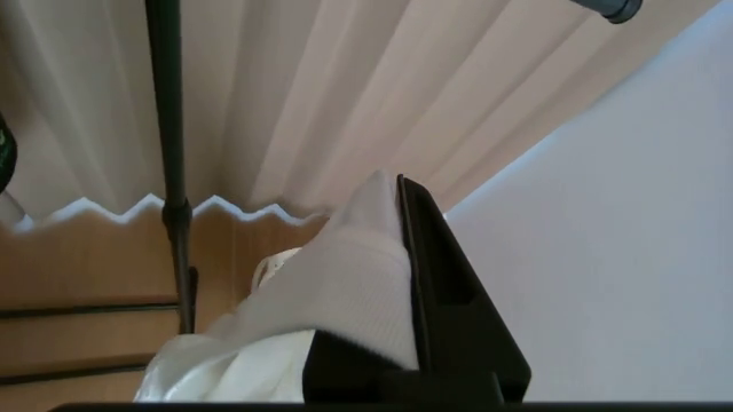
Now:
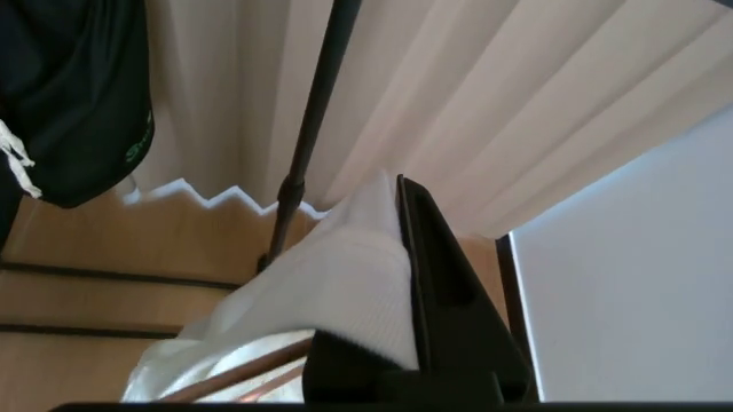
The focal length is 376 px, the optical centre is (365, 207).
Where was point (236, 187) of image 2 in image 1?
[151, 194]
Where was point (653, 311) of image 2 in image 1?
[572, 275]
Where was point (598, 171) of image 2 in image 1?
[515, 146]
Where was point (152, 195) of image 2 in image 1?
[50, 219]
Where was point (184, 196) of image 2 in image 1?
[91, 215]
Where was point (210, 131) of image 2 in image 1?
[104, 140]
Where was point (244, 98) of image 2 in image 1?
[138, 102]
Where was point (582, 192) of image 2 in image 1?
[503, 168]
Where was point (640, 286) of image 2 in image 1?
[560, 253]
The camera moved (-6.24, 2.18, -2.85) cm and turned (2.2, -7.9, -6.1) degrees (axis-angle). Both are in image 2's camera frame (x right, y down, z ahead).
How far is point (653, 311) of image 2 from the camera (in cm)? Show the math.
In image 1: (572, 275)
Lens distortion: small
Corrected for the turn = (572, 275) rotated by (-2.2, 7.9, 6.1) degrees = (637, 324)
Disparity in x = 637 − 653 = -16 px
Pixels from centre = 637 − 365 = 272 px
Depth = (focal length × move right − pixels from centre × move ahead) ÷ disparity = (376 × (-6.24) − 272 × (-2.85)) ÷ (-16) = (-2346.24 − (-775.2)) ÷ (-16) = -1571.04 ÷ (-16) = 98.2 cm
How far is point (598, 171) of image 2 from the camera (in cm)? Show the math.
In image 1: (515, 146)
Lens distortion: small
Corrected for the turn = (515, 146) rotated by (-2.2, 7.9, 6.1) degrees = (583, 177)
Disparity in x = 583 − 598 = -15 px
Pixels from centre = 583 − 365 = 218 px
Depth = (focal length × move right − pixels from centre × move ahead) ÷ disparity = (376 × (-6.24) − 218 × (-2.85)) ÷ (-15) = (-2346.24 − (-621.3)) ÷ (-15) = -1724.94 ÷ (-15) = 115.0 cm
